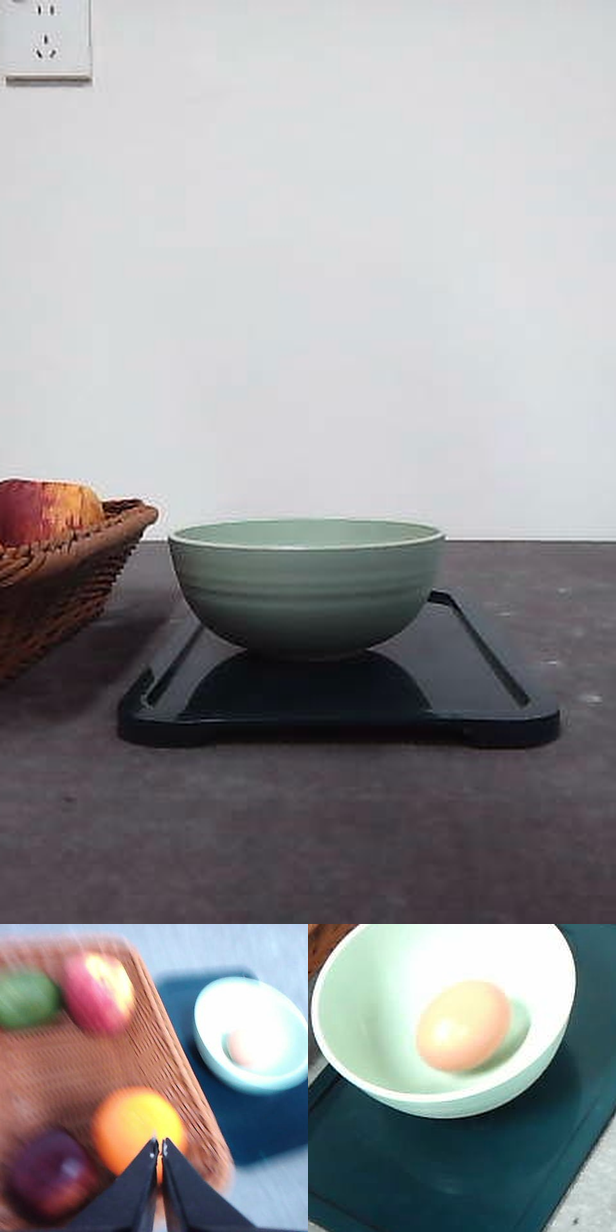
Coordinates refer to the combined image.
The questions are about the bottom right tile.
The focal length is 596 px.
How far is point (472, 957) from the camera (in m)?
0.340
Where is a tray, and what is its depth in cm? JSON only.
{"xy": [501, 1177], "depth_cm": 31.9}
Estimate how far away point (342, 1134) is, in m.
0.340
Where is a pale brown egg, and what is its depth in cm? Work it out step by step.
Position in the image: (463, 1024)
Endpoints: (427, 1062), (500, 989)
Apparent size = sqrt((500 - 427)**2 + (1062 - 989)**2) = 103 px
Real size ~ 5.7 cm
Depth = focal length * real size / apparent size = 596 * 5.7 / 103 = 33.0 cm
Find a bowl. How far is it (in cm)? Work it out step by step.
Position in the image: (374, 1003)
Endpoints: (338, 944), (555, 1053)
Apparent size = sqrt((555 - 338)**2 + (1053 - 944)**2) = 243 px
Real size ~ 12.8 cm
Depth = focal length * real size / apparent size = 596 * 12.8 / 243 = 31.4 cm
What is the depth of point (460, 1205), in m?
0.314
